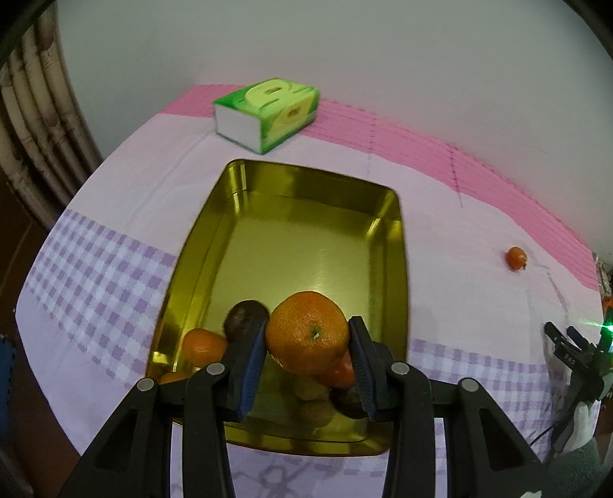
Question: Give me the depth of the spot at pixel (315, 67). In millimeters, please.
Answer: 356 mm

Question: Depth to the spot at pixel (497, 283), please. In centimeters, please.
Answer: 24.4 cm

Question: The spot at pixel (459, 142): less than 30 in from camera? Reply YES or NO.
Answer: YES

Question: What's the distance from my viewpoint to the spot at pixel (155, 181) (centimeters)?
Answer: 26.2 cm

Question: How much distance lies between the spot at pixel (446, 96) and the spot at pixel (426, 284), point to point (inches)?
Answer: 13.6 in

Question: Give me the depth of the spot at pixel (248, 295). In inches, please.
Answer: 8.0 in

